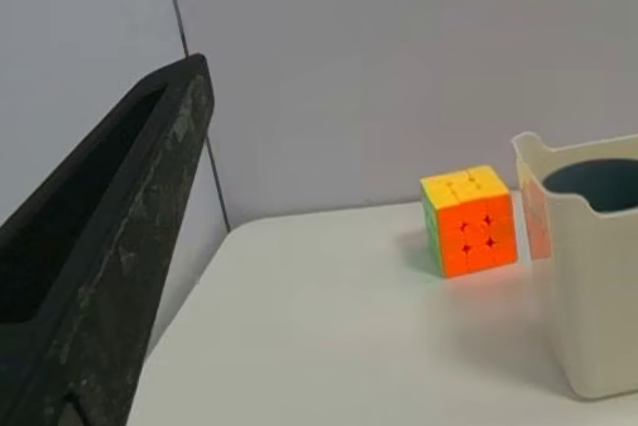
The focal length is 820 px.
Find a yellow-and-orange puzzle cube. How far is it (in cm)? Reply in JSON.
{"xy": [468, 195], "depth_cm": 57.3}
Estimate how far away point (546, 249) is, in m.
0.428
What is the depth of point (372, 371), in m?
0.492
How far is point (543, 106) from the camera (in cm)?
68.6
